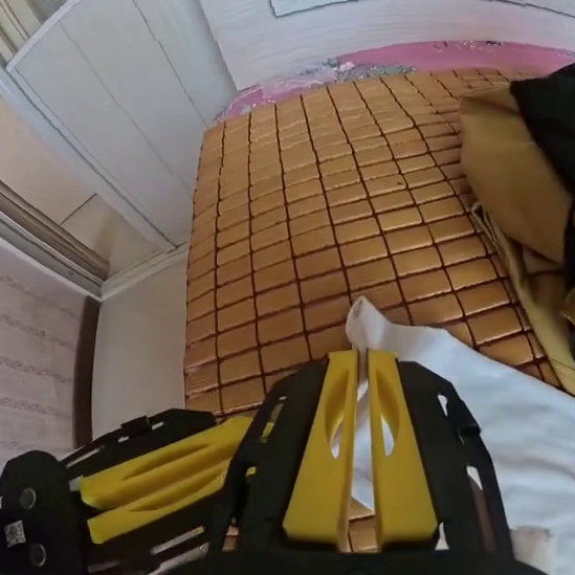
- how far is the spot at pixel column 512, row 246 from the spot at pixel column 462, row 333 in real life
Use cm. Leave out the unit.
= 8.1
- Between the spot at pixel column 512, row 246 and the spot at pixel column 545, row 413, which is further from where the shot was taken?
= spot at pixel column 512, row 246
- Find the distance between the spot at pixel column 410, row 97 and the spot at pixel column 556, row 463. Use cm. Leave out the unit.
= 41.9
- Need depth of the spot at pixel column 218, row 105 from the camera. Use cm. Leave out the unit.
= 67.6
- From where the camera sits, does the spot at pixel column 462, row 333 lie nearer than the spot at pixel column 410, row 97?
= Yes
- Taking depth into account, what's the distance between the spot at pixel column 545, row 413 and the spot at pixel column 218, row 105 (cm)? Leave out the unit.
= 83.9
- How far is the spot at pixel column 168, row 331 from me, looking through this camera (cm)? Leave out the unit.
= 95.9
- Quick one: depth of the spot at pixel column 556, row 463 (cm)? Leave out the unit.
= 10.8
